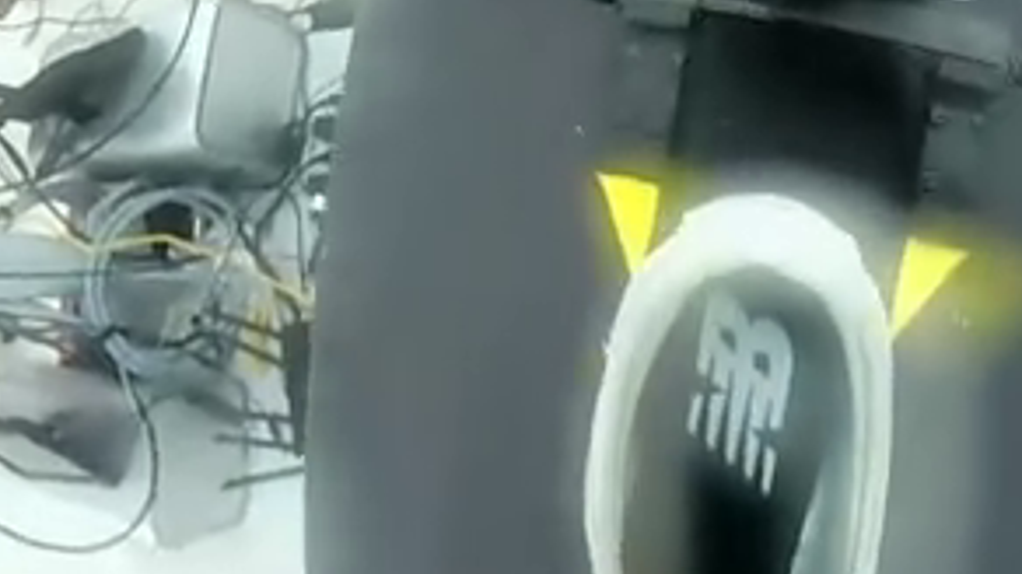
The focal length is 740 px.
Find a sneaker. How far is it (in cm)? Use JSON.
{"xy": [743, 421], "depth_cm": 22.3}
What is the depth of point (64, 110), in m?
0.81
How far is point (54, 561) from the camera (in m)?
1.35
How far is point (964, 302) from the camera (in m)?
0.25
